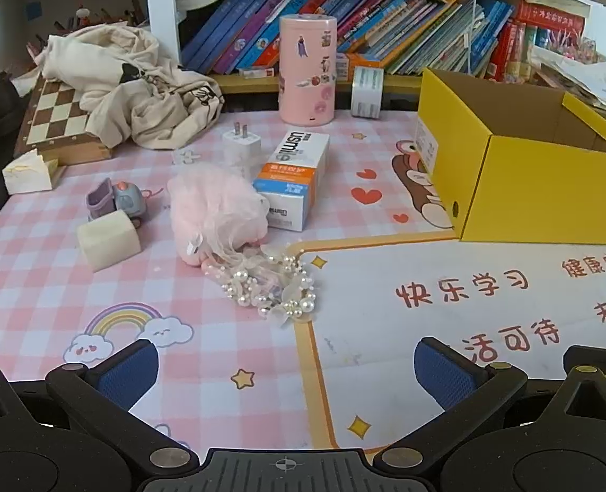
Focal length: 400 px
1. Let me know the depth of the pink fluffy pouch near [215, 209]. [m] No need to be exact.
0.30 m
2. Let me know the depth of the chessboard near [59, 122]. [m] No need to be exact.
0.46 m
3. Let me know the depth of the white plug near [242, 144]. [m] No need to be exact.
0.42 m
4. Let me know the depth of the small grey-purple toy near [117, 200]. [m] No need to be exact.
0.36 m
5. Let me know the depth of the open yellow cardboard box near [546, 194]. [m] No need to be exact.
0.34 m
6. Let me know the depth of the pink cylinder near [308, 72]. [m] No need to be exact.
0.53 m
